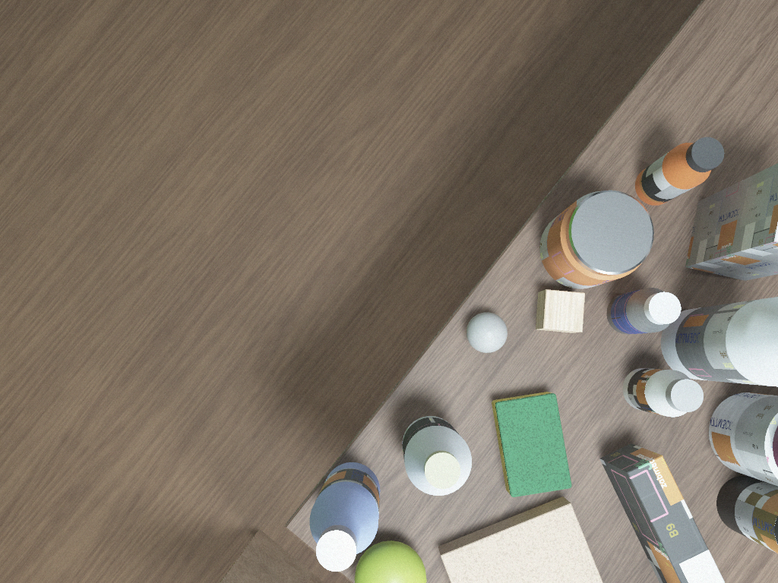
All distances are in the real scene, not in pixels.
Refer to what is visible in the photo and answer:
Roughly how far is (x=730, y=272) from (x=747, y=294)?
0.141 feet

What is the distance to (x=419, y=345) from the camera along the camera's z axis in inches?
56.86

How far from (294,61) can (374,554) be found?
109.1 centimetres

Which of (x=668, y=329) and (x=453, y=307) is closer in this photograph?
(x=668, y=329)

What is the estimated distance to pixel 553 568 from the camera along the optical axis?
2.373ft

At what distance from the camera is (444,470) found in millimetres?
599

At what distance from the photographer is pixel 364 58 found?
1.494 m

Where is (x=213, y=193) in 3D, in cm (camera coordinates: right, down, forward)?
(-35.9, -20.1, 147.0)

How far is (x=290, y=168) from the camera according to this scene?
1474 millimetres

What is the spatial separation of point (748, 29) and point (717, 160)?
25.0 cm

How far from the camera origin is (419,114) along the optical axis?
4.869 ft

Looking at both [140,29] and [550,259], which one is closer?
[550,259]

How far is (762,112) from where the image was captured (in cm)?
79.8

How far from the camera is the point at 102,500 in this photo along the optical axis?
1.418 m

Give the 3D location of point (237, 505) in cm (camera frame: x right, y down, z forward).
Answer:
(-29.9, 42.1, 141.8)

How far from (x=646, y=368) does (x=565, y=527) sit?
0.185m

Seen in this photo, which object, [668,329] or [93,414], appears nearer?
[668,329]
